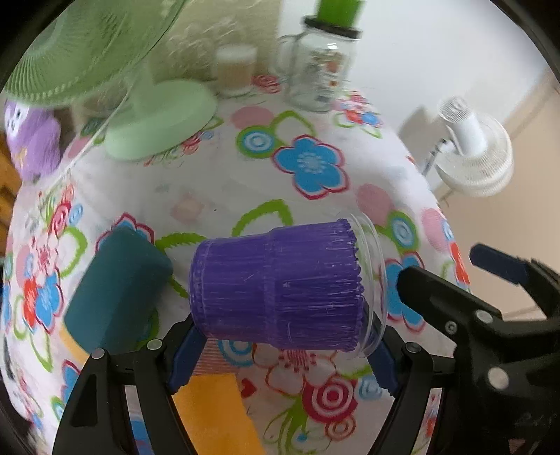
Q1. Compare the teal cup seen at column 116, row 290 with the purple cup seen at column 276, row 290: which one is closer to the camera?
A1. purple cup

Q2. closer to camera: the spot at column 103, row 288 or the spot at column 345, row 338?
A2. spot at column 345, row 338

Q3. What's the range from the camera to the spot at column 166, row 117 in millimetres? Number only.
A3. 207

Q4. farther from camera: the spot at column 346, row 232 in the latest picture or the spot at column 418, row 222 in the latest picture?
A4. spot at column 418, row 222 in the latest picture

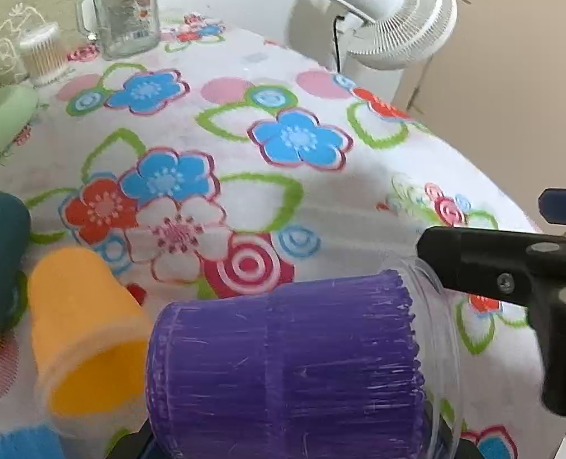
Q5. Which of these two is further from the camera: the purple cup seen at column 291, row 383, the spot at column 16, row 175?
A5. spot at column 16, row 175

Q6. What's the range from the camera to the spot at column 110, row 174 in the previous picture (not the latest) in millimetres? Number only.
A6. 191

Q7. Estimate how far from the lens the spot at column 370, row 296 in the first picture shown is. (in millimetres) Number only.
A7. 74

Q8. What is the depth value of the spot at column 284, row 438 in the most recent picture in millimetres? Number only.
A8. 70

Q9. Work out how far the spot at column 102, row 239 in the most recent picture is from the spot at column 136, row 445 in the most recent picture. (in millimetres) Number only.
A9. 174

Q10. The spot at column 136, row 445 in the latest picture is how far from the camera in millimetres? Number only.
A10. 75

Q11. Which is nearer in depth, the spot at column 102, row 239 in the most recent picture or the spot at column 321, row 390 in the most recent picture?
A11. spot at column 321, row 390 in the most recent picture

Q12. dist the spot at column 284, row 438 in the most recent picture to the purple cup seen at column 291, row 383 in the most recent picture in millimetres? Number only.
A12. 15

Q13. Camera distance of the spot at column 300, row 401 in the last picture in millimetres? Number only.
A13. 71

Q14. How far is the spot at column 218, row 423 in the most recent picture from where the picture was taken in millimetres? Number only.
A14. 73

